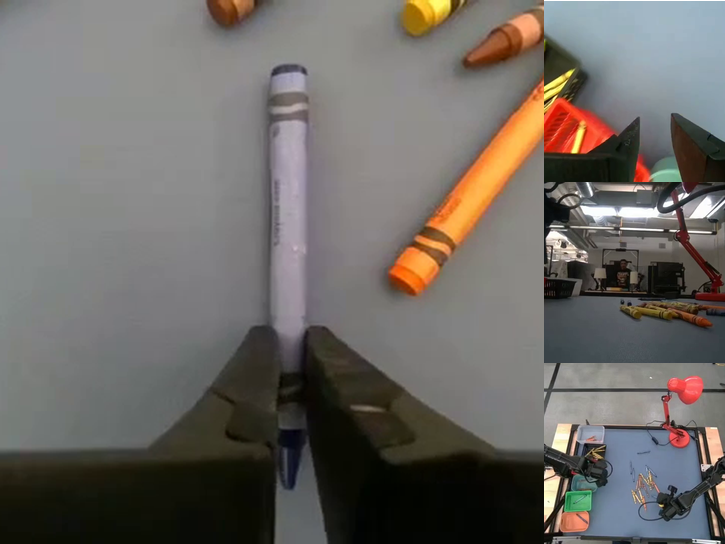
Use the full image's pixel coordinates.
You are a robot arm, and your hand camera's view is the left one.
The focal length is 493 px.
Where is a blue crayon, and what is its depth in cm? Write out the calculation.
Pixel: (287, 199)
Opposite edges: (287, 64), (287, 488)
Span in the image = 488 - 64 = 424 px
Real span ≈ 9.2 cm
Depth = focal length * real span / span in the image = 493 * 9.2 / 424 = 10.7 cm
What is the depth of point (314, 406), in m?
0.092
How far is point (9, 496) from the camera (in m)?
0.035
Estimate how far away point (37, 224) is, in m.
0.103
